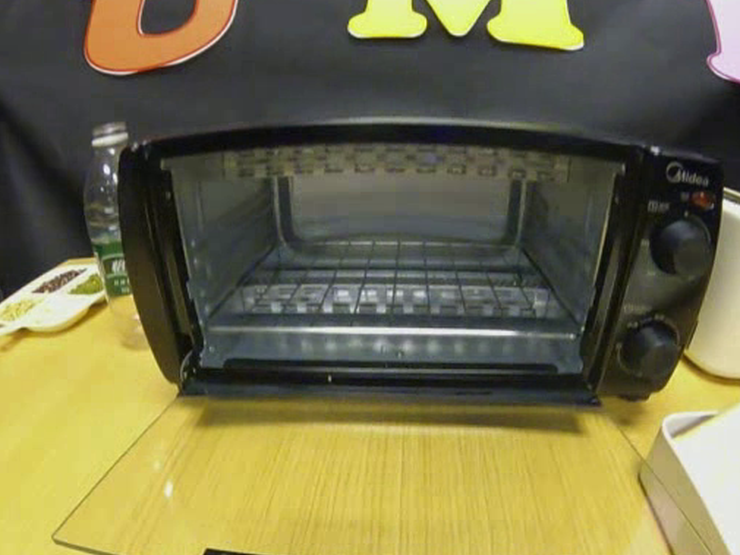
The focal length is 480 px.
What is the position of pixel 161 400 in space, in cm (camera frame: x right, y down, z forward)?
(-15.0, 9.1, 29.9)

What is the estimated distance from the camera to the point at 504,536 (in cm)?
17.9

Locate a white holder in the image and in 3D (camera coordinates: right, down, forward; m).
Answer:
(708,539), at (0.149, 0.121, 0.133)

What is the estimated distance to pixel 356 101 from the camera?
612 mm

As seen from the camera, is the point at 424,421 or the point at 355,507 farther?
the point at 424,421

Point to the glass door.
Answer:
(374, 485)

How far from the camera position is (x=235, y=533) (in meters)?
0.19

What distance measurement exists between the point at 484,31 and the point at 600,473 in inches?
25.09

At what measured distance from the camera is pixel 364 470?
0.23 metres

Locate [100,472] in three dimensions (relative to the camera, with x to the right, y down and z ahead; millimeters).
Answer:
(-169, 121, 227)

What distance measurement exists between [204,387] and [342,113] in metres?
0.48

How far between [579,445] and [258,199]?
32.1cm

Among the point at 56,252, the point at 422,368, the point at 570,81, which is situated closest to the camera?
the point at 422,368

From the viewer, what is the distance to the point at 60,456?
239 mm

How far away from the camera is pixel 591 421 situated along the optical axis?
0.26 metres

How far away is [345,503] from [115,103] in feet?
2.37

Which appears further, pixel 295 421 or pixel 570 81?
pixel 570 81

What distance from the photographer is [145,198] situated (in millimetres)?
230

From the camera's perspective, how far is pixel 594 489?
202 mm

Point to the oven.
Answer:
(419, 258)
